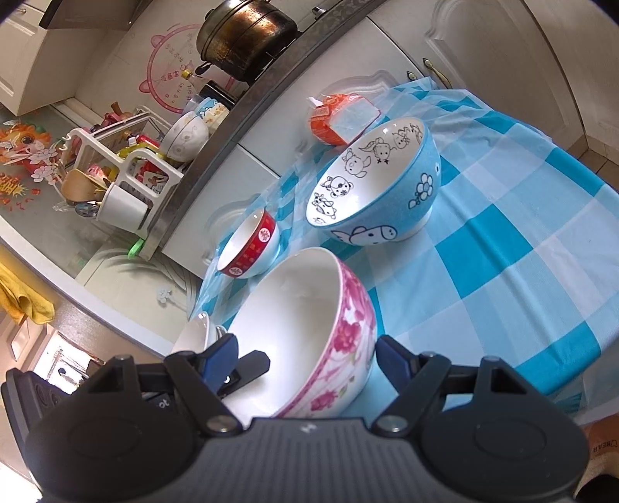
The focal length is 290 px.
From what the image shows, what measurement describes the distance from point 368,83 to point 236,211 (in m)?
0.418

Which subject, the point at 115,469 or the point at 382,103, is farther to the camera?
the point at 382,103

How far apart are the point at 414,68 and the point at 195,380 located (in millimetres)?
638

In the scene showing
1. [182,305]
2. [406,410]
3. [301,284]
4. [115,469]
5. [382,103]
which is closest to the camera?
[115,469]

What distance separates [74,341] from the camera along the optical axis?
62.2cm

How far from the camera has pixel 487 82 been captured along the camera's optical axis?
1.484 feet

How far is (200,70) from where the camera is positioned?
64.3 cm

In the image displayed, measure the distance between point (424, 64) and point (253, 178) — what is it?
0.457 meters

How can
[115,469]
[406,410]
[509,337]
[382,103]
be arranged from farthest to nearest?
[382,103] → [509,337] → [406,410] → [115,469]

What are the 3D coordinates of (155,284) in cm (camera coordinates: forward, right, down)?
(76.9, -45.4, 4.2)

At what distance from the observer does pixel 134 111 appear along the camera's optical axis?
2.571 ft

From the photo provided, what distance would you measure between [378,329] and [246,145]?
52.3 cm

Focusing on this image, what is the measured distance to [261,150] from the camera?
57.8 centimetres

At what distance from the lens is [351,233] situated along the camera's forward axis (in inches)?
7.25

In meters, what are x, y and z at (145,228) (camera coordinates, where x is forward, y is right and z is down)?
(0.677, -0.437, -0.113)

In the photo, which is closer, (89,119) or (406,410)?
(406,410)

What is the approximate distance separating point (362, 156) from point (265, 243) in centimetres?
17.3

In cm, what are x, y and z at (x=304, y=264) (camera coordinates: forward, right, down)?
(18.3, -0.3, -0.4)

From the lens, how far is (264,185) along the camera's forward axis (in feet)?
2.062

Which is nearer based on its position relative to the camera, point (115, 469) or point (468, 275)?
point (115, 469)

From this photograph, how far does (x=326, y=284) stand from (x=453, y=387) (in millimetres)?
105

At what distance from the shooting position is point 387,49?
1.425ft

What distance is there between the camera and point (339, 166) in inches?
10.07
